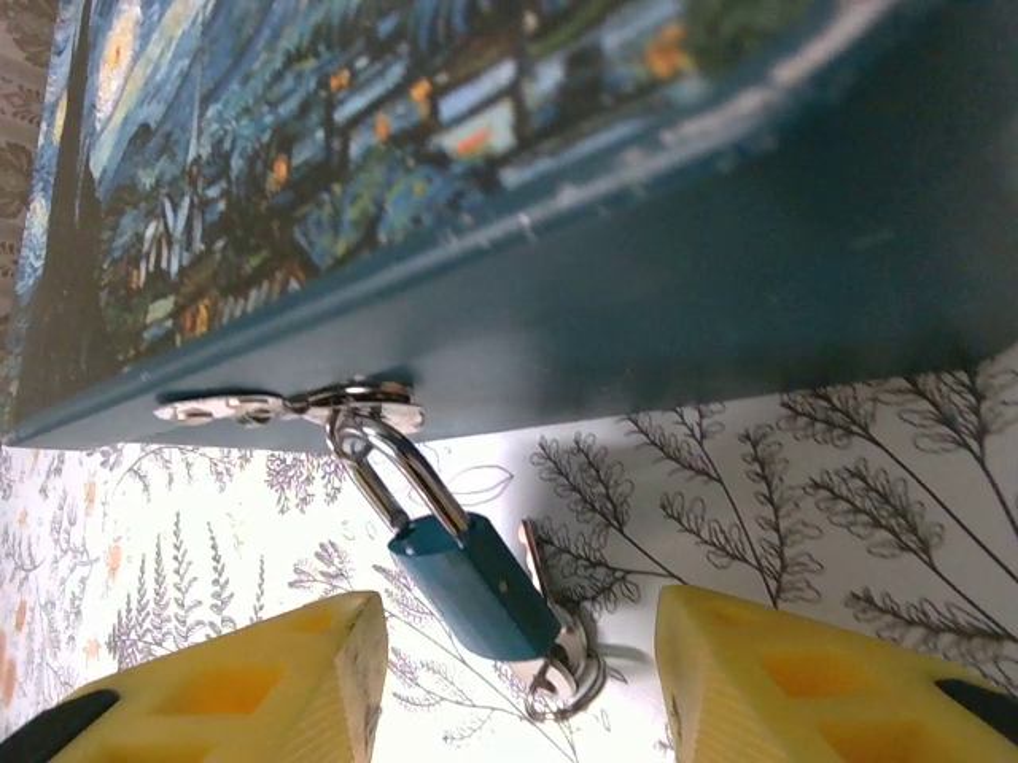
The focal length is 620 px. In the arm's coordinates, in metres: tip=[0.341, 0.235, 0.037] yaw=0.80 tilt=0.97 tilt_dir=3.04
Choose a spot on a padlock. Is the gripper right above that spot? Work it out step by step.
Padlock: pixel (471, 585)
Going straight down, the gripper lands at: (570, 610)
Error right in the picture ≈ -0.008 m
Error up in the picture ≈ 0.004 m
Picture right, in the arm's axes = (cos(yaw), sin(yaw)) = (cos(0.80), sin(0.80)) = (0.697, 0.717)
Picture up, in the arm's axes = (-sin(yaw), cos(yaw)) = (-0.717, 0.697)
Move = error right * picture right + error up * picture up = -0.008 * (0.697, 0.717) + 0.004 * (-0.717, 0.697) = (-0.008, -0.003) m
Goal = tip + move = (0.341, 0.235) + (-0.008, -0.003) = (0.333, 0.232) m
Distance to move = sqrt((-0.008)^2 + (-0.003)^2) = 0.009 m
Lined up (within 0.02 m)? 0.009 < 0.02, so yes
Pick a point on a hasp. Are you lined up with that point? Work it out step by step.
Hasp: pixel (287, 406)
Going straight down, the gripper lands at: (570, 610)
Error right in the picture ≈ -0.008 m
Error up in the picture ≈ 0.028 m
Picture right, in the arm's axes = (cos(yaw), sin(yaw)) = (cos(0.80), sin(0.80)) = (0.697, 0.717)
Picture up, in the arm's axes = (-sin(yaw), cos(yaw)) = (-0.717, 0.697)
Move = error right * picture right + error up * picture up = -0.008 * (0.697, 0.717) + 0.028 * (-0.717, 0.697) = (-0.026, 0.014) m
Goal = tip + move = (0.341, 0.235) + (-0.026, 0.014) = (0.315, 0.249) m
Distance to move = sqrt((-0.026)^2 + 0.014^2) = 0.030 m
Lined up (within 0.02 m)? 0.030 >= 0.02, so no
